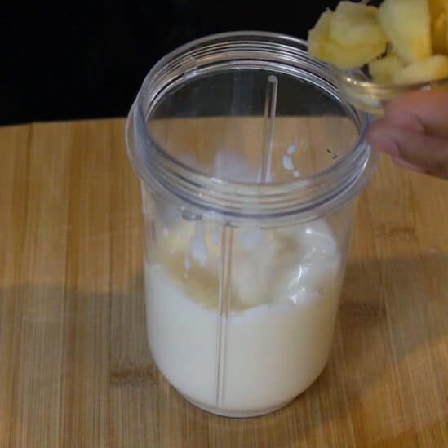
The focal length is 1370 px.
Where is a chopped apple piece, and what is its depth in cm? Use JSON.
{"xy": [337, 50], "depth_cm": 48.4}
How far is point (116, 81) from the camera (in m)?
0.764
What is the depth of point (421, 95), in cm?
46.7
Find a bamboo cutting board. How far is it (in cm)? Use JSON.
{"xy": [88, 314], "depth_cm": 62.9}
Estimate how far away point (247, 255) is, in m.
0.548
